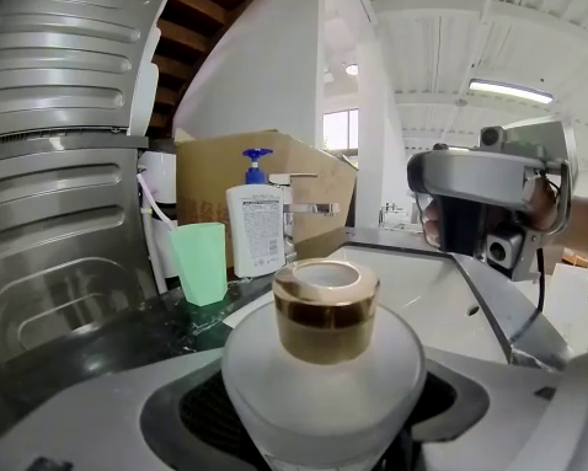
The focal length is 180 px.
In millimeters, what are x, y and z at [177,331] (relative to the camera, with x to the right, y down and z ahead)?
(-129, 100, 172)

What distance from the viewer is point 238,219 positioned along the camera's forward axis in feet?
0.904

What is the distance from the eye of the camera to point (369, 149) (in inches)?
61.12

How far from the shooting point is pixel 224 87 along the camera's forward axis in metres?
1.250

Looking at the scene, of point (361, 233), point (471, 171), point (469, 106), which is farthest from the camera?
point (469, 106)

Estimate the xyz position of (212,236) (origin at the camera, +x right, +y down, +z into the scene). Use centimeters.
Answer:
(-9.8, 0.1, 21.6)

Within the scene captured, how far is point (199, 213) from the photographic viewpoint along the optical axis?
0.594 metres

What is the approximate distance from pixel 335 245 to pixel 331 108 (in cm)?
421.9

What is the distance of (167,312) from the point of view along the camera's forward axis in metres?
0.203

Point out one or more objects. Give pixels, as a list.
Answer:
- frosted round bottle (324, 394)

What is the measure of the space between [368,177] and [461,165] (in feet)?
5.618

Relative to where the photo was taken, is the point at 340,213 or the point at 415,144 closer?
the point at 340,213

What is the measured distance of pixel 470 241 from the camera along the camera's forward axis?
0.126 meters

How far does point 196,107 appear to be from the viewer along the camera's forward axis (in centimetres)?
147.7

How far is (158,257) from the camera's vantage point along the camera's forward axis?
1.546 ft

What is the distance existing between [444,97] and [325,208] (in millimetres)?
3775

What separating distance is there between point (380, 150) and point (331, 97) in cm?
289.9

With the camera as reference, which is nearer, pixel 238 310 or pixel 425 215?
pixel 425 215
